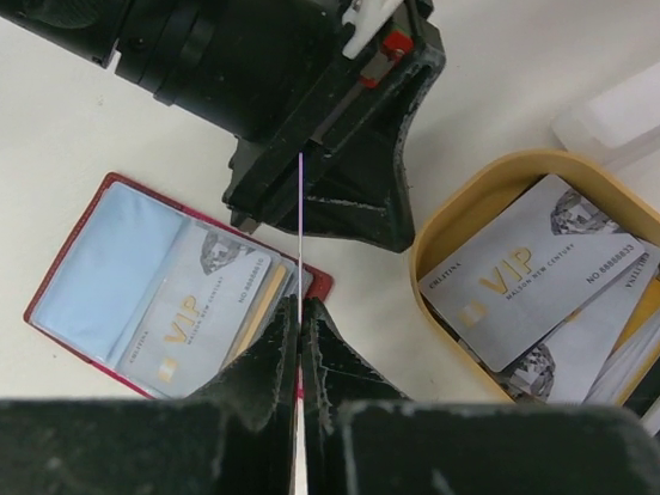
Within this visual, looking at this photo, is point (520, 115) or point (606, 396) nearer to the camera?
point (606, 396)

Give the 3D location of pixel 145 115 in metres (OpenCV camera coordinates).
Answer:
(-0.119, -0.085, 0.326)

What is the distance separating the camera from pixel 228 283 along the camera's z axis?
0.266m

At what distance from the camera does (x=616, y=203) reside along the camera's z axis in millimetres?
234

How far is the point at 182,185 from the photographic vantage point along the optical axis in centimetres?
30.8

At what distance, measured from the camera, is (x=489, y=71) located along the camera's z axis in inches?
11.72

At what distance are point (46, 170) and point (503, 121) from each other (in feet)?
0.931

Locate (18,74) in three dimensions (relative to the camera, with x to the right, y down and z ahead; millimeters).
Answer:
(-220, -122, 353)

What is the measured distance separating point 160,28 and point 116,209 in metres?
0.171

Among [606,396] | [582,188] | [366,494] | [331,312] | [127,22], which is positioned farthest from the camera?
[331,312]

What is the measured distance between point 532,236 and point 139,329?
20.2cm

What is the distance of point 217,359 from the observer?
10.03 inches

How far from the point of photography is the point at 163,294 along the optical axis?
27.3 cm

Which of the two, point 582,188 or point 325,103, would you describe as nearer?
point 325,103

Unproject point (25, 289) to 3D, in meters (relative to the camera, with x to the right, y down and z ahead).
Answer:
(-0.186, 0.026, 0.306)

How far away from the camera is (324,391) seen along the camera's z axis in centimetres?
8.0

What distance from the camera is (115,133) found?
32.6 centimetres

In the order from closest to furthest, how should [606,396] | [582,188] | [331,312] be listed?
[606,396] → [582,188] → [331,312]

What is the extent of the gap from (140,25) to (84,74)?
0.227 meters

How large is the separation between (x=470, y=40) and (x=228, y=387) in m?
0.283

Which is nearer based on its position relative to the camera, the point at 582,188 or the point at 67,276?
the point at 582,188

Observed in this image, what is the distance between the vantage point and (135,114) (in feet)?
1.075

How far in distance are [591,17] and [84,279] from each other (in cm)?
32.5
